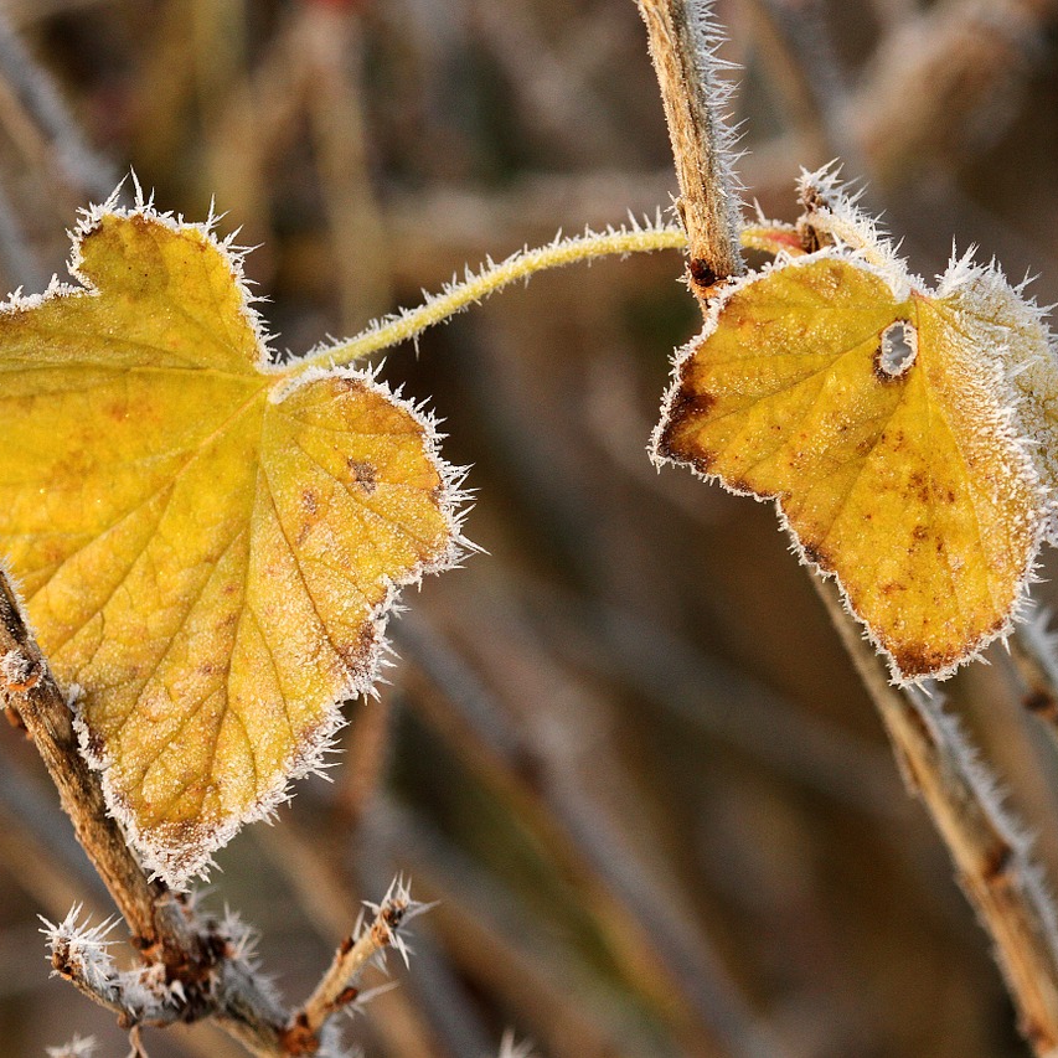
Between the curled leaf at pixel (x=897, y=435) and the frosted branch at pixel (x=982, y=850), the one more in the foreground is the curled leaf.
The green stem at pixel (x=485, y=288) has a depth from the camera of 11.4cm.
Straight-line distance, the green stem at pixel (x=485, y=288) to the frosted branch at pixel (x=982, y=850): 5.5cm.
